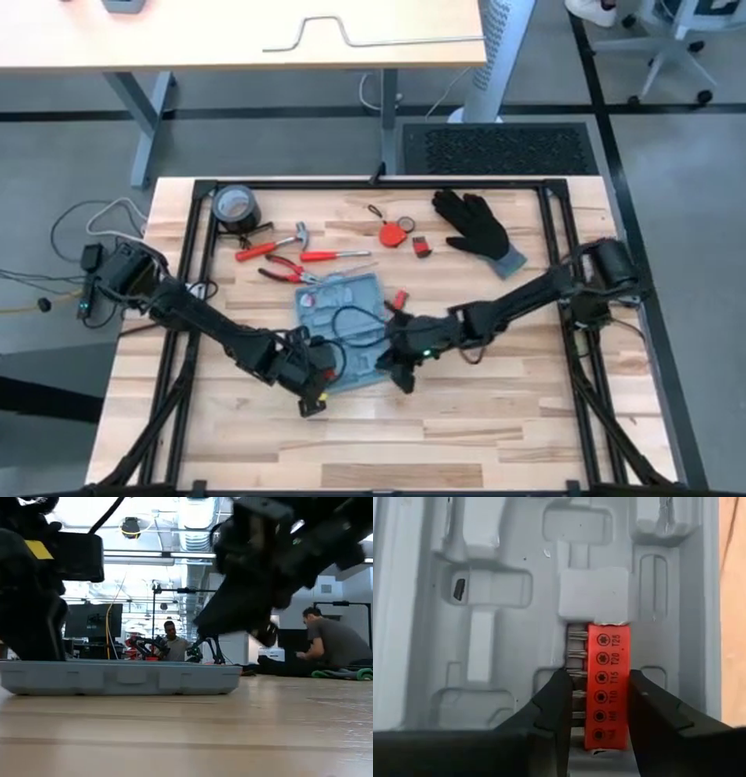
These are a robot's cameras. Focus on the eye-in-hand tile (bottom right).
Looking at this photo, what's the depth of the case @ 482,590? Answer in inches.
4.3 in.
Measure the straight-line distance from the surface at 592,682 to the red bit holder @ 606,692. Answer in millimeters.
6 mm.
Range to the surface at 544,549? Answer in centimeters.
10.9 cm.
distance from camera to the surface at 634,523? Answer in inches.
4.0 in.
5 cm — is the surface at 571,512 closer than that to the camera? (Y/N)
N.
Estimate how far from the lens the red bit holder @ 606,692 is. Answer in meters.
0.090 m.
